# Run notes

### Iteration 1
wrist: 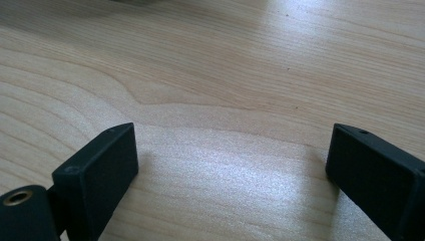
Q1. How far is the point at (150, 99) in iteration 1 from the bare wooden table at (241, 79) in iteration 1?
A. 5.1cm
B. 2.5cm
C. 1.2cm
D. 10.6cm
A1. A.


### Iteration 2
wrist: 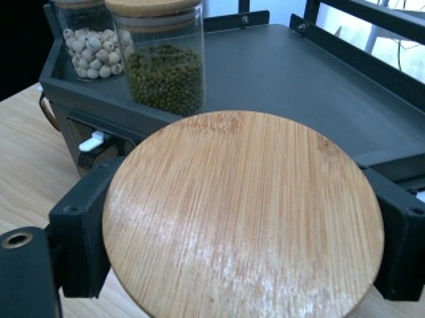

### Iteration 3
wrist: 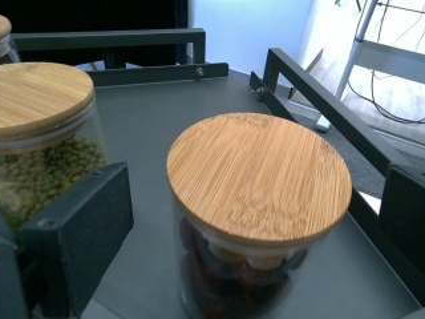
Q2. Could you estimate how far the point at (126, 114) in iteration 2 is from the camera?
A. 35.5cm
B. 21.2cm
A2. B.

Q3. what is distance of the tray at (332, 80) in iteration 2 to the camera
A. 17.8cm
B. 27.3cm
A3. B.

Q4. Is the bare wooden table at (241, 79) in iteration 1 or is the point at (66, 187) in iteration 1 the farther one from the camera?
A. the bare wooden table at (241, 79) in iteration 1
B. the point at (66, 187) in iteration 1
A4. A.

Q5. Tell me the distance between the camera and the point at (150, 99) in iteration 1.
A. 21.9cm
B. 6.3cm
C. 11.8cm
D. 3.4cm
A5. C.

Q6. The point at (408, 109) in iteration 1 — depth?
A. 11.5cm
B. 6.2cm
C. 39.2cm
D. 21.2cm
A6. A.

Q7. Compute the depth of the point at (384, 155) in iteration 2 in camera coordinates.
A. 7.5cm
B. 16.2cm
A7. B.

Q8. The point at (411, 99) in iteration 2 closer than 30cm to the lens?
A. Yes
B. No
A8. A.

